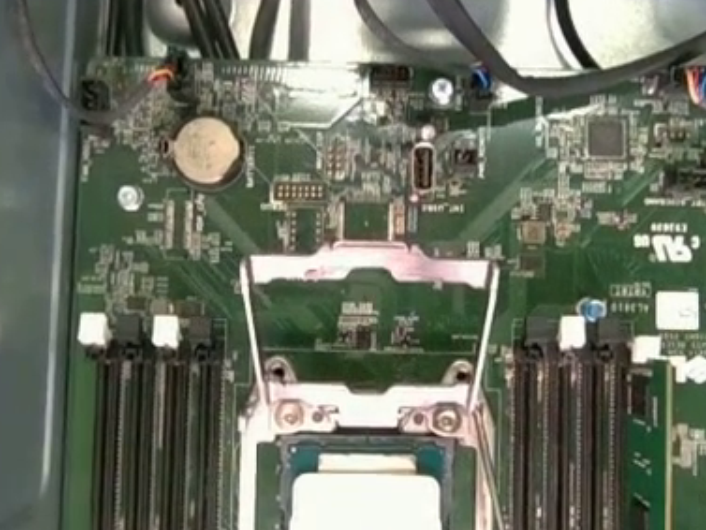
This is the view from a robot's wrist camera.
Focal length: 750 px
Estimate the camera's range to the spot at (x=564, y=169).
22.8 cm
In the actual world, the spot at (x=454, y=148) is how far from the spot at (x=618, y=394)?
8.9 cm
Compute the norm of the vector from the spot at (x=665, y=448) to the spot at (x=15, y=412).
17.2 cm
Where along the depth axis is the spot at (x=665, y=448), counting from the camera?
19.0 cm
